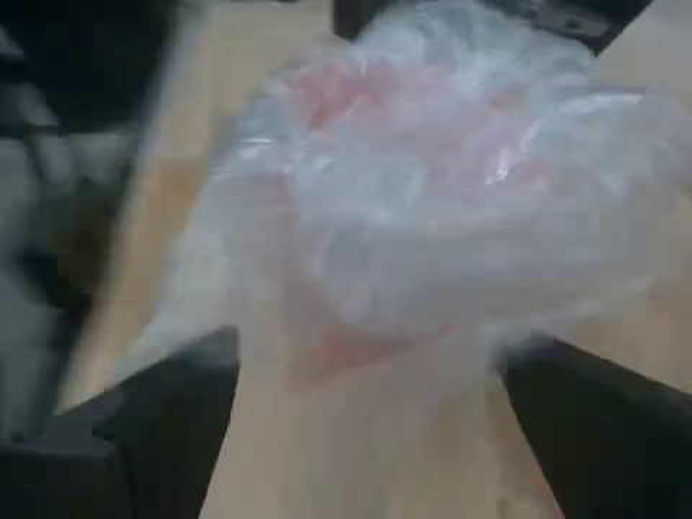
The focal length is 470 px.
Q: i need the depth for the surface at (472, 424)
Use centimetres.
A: 21
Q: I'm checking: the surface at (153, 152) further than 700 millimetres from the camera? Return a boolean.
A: False
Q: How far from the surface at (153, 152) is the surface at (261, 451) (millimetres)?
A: 245
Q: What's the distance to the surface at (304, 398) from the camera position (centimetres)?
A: 22
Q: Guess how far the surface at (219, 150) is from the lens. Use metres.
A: 0.35
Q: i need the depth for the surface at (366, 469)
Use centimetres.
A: 20
